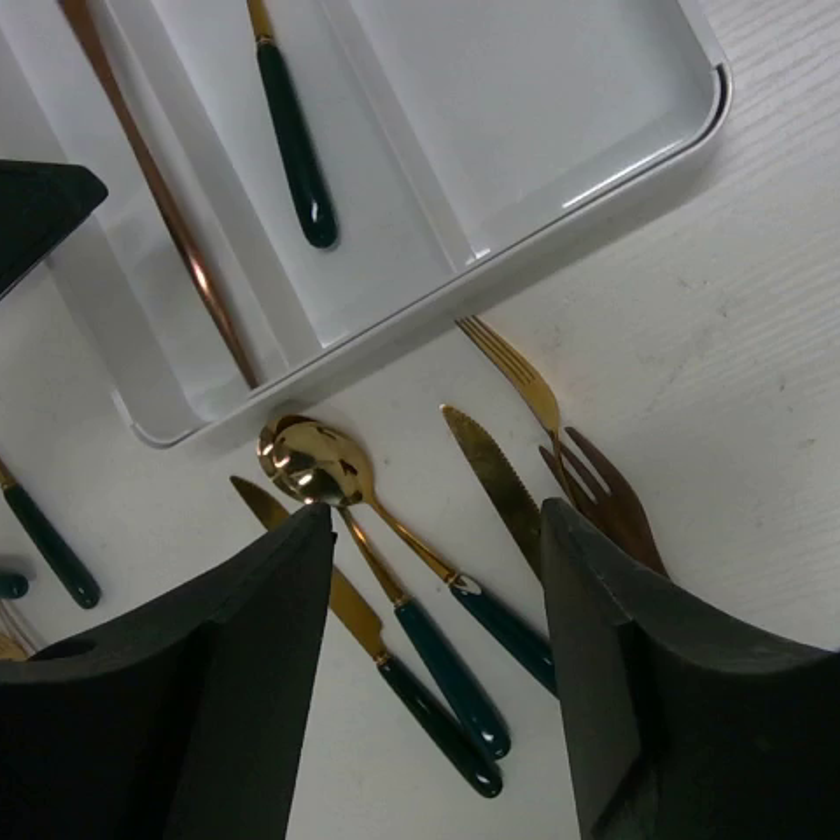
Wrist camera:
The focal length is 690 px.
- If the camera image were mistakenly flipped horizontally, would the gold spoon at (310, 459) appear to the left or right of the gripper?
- Right
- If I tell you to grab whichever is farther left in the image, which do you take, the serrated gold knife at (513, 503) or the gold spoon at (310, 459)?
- The gold spoon
